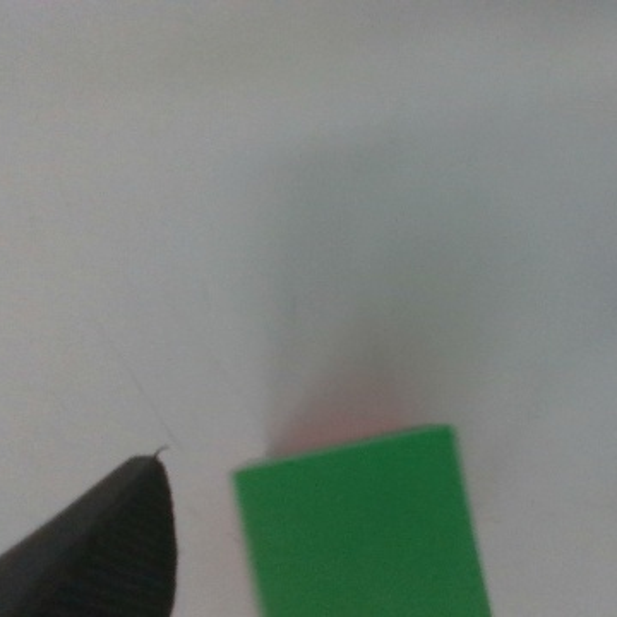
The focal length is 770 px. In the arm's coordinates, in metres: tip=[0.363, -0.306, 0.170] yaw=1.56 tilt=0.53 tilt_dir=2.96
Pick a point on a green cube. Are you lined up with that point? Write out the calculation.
Green cube: pixel (355, 506)
Going straight down, the gripper lands at: (382, 472)
Offset right in the picture ≈ -0.007 m
Offset up in the picture ≈ -0.008 m
Picture right, in the arm's axes = (cos(yaw), sin(yaw)) = (cos(1.56), sin(1.56)) = (0.011, 1.000)
Picture up, in the arm's axes = (-sin(yaw), cos(yaw)) = (-1.000, 0.011)
Move = offset right * picture right + offset up * picture up = -0.007 * (0.011, 1.000) + (-0.008) * (-1.000, 0.011) = (0.008, -0.007) m
Goal = tip + move = (0.363, -0.306) + (0.008, -0.007) = (0.371, -0.313) m
Length of the move = sqrt(0.008^2 + (-0.007)^2) = 0.011 m
Lined up (within 0.02 m)? 0.011 < 0.02, so yes
